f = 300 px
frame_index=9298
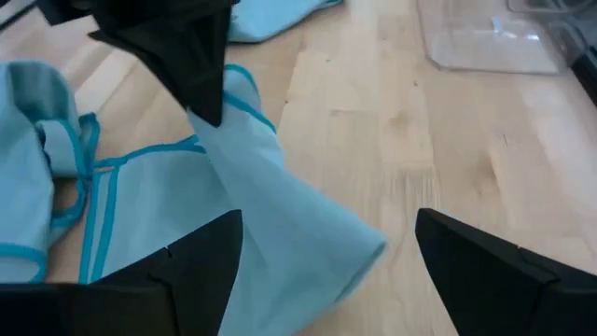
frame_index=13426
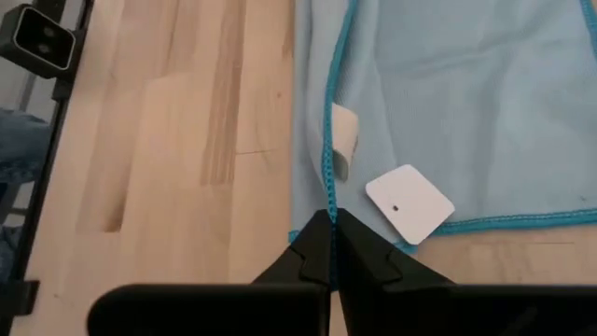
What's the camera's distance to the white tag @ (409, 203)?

168 mm

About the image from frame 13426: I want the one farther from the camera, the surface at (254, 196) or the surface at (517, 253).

The surface at (254, 196)

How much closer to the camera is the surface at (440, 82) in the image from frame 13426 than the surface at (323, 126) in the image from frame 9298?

98 mm

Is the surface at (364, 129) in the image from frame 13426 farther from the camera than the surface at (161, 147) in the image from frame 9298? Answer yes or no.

No

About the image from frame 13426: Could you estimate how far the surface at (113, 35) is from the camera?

299 mm

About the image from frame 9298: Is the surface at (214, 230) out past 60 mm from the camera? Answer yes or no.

Yes

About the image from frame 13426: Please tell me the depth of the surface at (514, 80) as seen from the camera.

175 mm

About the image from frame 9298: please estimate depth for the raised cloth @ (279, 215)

177 mm

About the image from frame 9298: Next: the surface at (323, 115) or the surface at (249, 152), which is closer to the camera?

The surface at (249, 152)

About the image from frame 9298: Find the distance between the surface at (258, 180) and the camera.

183 mm

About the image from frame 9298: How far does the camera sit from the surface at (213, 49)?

172 mm

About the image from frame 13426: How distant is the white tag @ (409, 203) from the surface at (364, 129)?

54 mm

